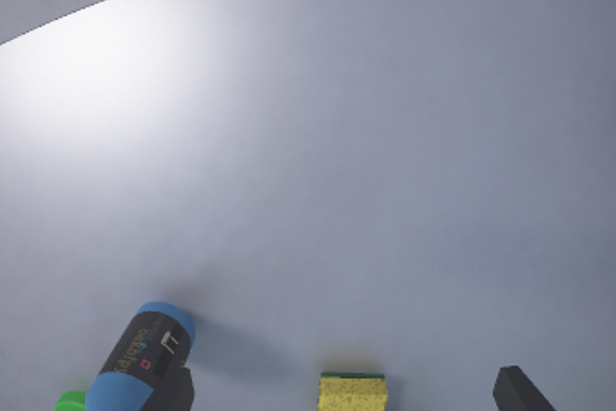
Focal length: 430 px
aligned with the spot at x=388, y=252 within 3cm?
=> No.
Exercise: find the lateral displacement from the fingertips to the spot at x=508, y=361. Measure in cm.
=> 16.7cm right.
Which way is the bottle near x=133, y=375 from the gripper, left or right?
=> Left.
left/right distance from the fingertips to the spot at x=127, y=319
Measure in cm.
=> 18.2cm left.
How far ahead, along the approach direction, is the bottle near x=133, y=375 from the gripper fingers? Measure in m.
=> 0.090m.
